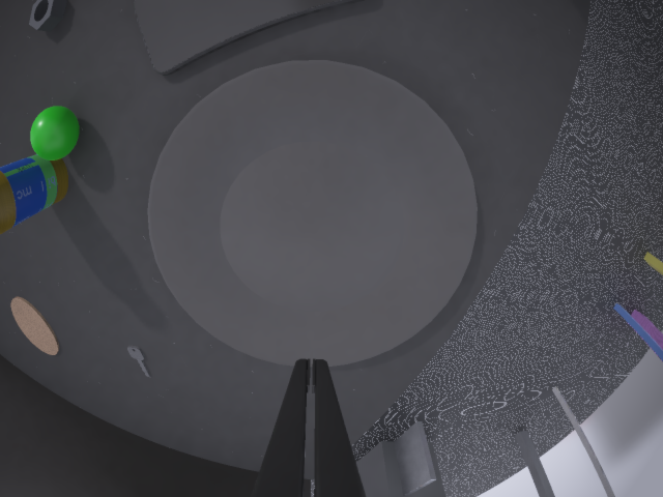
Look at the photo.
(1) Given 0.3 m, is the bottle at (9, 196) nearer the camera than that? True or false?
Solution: true
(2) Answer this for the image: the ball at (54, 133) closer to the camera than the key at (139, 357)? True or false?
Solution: true
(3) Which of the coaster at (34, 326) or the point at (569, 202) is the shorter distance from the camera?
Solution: the coaster at (34, 326)
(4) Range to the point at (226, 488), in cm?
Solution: 39.0 cm
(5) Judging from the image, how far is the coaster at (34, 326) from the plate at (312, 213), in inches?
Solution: 16.8 in
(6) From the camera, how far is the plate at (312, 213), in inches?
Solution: 7.7 in
